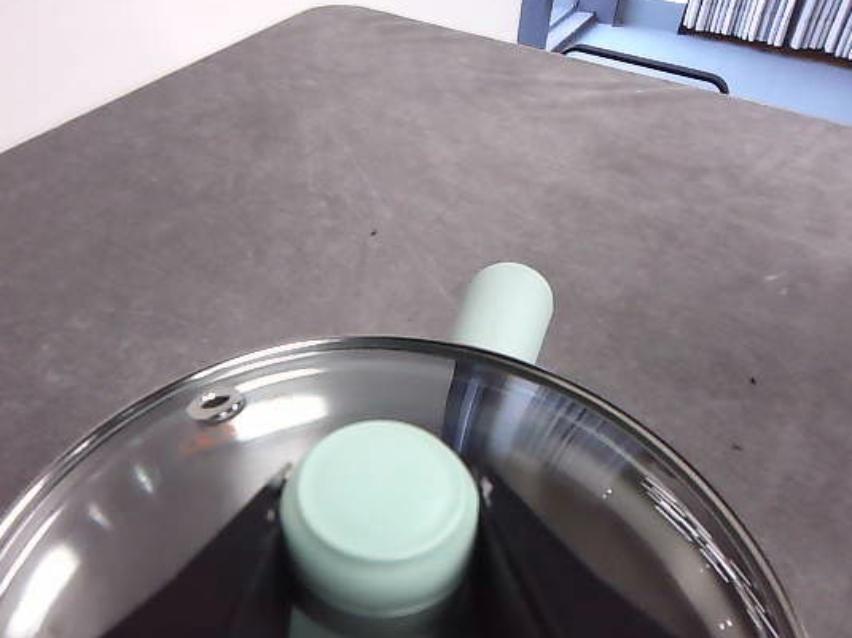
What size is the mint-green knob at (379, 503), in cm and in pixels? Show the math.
Physical span ≈ 3.1 cm
Edges: (379, 420), (379, 616)
Apparent span = 616 - 420 = 196 px
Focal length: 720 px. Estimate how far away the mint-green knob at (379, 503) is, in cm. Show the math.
Distance from the camera = focal length · physical span / apparent span = 720 · 3.1 / 196 = 11.4 cm
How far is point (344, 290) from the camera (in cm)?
44.2
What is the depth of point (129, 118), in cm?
60.1
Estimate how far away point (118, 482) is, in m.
0.16
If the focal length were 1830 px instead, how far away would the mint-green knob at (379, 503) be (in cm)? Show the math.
Distance from the camera = focal length · physical span / apparent span = 1830 · 3.1 / 196 = 28.9 cm
